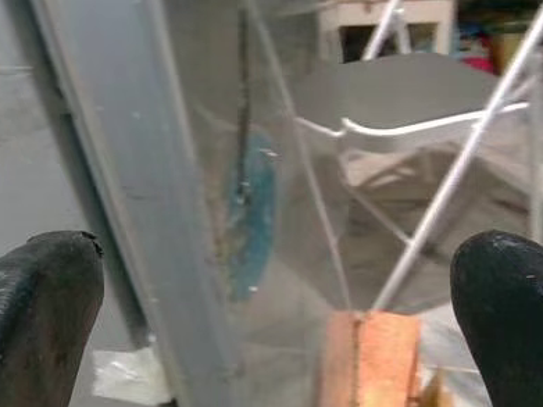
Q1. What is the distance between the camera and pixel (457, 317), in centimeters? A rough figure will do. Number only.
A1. 10

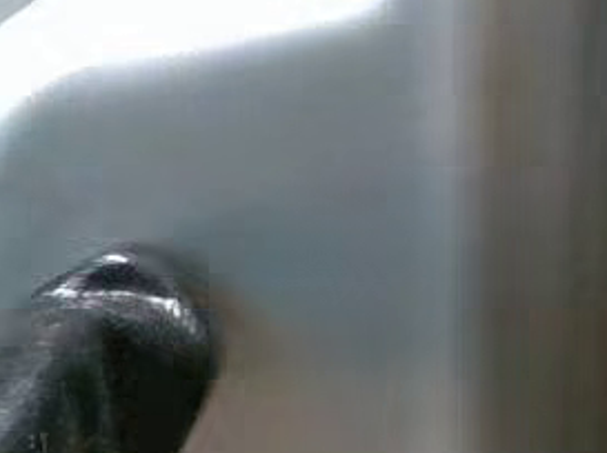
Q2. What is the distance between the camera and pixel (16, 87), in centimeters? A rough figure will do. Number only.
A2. 10

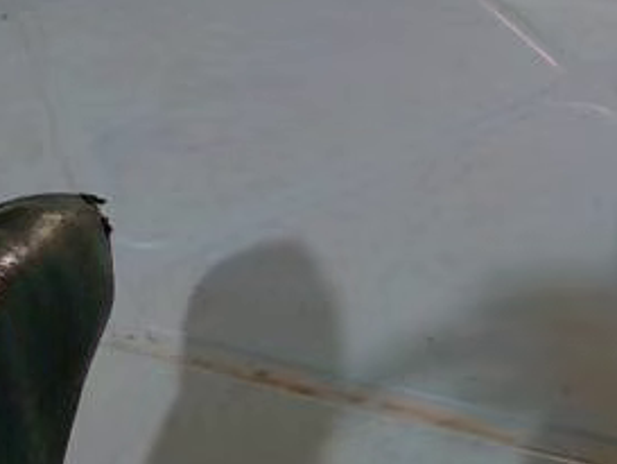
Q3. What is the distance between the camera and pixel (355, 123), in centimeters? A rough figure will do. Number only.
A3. 20

